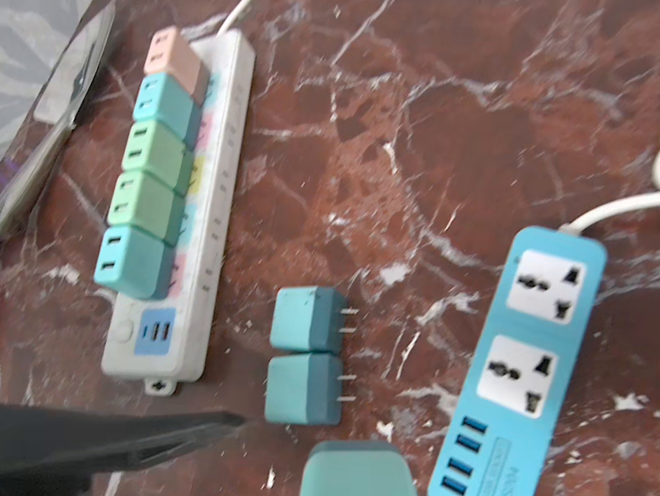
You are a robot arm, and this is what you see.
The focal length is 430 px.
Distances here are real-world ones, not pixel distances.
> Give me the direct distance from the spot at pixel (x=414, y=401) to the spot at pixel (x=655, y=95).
It's about 9.6in.
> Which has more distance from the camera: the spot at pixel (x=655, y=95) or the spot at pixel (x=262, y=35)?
That would be the spot at pixel (x=262, y=35).
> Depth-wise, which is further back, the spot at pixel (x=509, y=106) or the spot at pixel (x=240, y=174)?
The farther one is the spot at pixel (x=240, y=174).
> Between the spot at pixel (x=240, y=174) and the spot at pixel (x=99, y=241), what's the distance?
Around 6.5in.
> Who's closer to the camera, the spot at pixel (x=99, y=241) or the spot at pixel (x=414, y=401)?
The spot at pixel (x=414, y=401) sits closer.
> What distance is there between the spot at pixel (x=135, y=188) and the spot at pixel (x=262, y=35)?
roughly 8.6in
